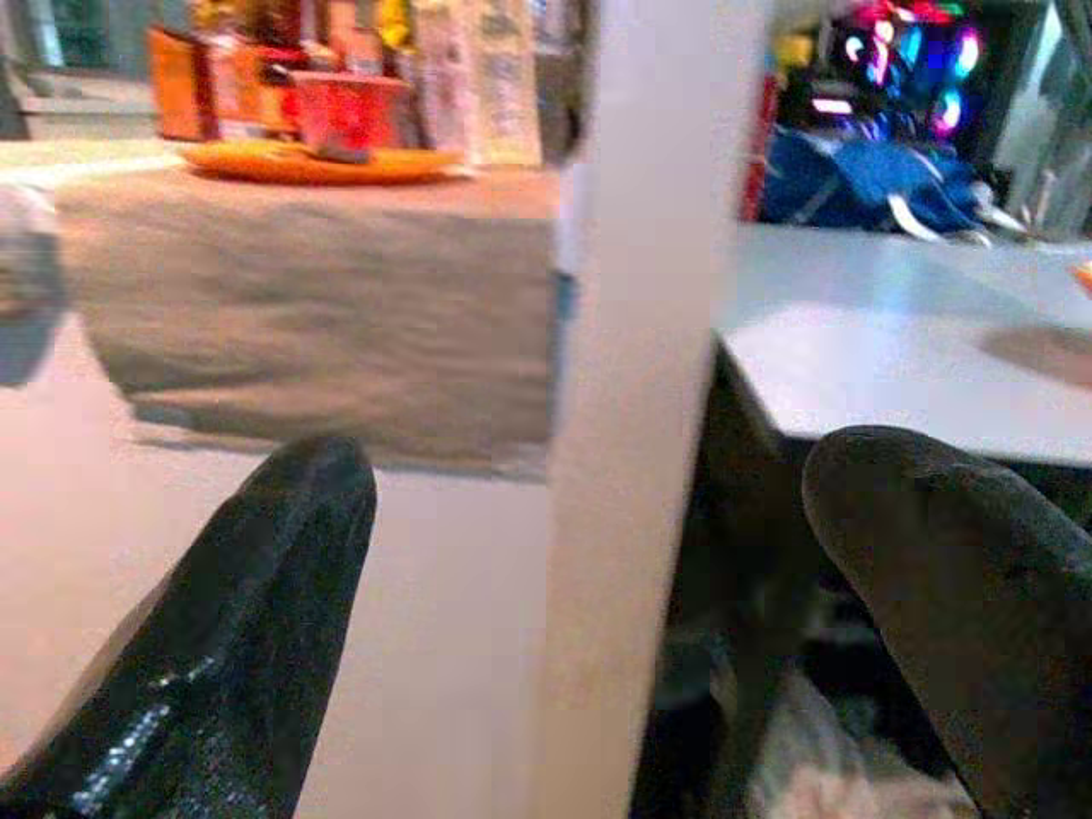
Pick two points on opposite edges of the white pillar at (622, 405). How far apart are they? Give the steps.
Physical size ≈ 9.8 cm
Opposite edges: (558, 397), (702, 416)
Size in pixels = √((702 - 558)² + (416 - 397)²) = 145 px
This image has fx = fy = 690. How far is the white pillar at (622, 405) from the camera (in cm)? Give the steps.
Distance = focal length × physical size / size in pixels = 690 × 9.8 / 145 = 46.6 cm
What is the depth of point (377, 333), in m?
0.458
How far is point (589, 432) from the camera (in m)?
0.478
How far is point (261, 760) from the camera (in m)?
0.063
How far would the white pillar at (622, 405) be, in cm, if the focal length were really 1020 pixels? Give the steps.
Distance = focal length × physical size / size in pixels = 1020 × 9.8 / 145 = 68.9 cm
